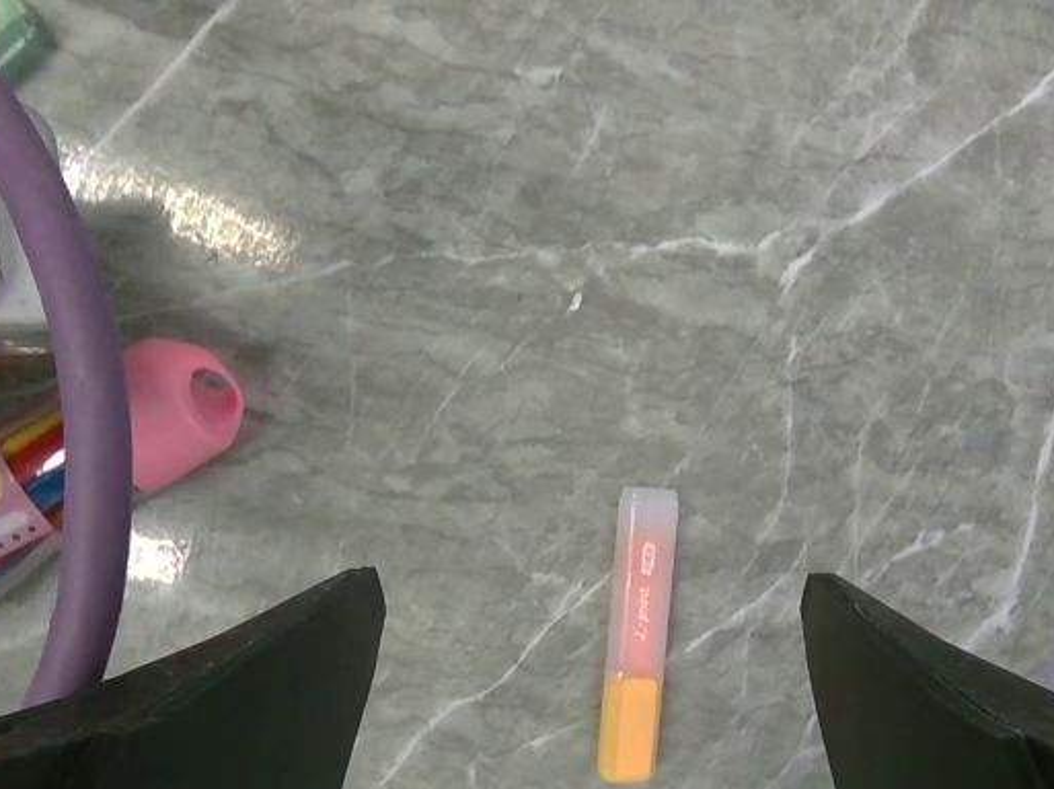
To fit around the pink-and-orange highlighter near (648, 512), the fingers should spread 2.3 centimeters.
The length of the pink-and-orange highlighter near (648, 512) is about 11.4 centimeters.
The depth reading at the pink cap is 25.6 centimeters.
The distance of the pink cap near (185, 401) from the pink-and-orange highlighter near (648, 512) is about 16.3 centimeters.
